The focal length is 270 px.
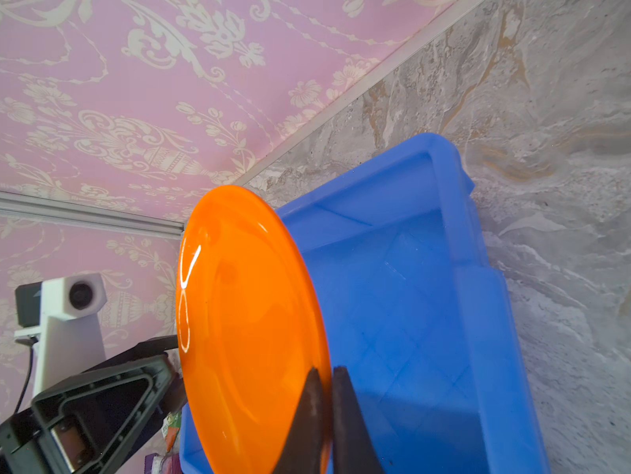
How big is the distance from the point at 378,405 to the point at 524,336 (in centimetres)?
13.5

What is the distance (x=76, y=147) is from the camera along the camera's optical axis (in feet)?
1.482

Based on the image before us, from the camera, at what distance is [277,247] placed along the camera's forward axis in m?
0.107

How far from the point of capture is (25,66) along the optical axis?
31.2 centimetres

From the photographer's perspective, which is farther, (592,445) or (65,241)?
(65,241)

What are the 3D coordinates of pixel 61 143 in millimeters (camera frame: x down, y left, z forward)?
(-141, 409, 441)

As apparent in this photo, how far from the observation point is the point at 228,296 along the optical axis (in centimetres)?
14.9

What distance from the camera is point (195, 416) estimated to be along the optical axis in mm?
164

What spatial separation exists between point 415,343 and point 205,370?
16.6 cm

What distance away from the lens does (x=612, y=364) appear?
152 millimetres

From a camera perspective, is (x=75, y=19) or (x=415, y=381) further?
(x=75, y=19)

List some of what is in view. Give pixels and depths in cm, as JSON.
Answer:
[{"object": "orange plate", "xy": [247, 329], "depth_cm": 13.9}]

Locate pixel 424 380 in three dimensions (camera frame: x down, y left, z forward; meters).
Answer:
(0.111, -0.091, 0.220)

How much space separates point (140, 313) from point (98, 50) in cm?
59.4

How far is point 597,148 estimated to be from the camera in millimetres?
167

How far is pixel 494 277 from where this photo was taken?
120 mm

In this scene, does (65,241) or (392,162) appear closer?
(392,162)

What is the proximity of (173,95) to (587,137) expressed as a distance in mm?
436
